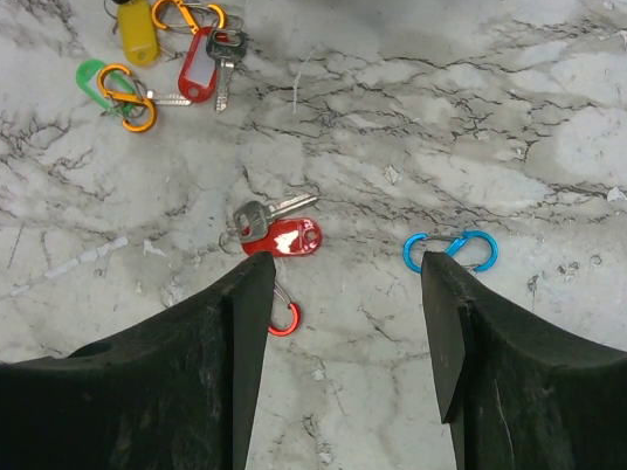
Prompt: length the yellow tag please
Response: 4.5 centimeters

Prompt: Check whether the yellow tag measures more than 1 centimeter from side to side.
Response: yes

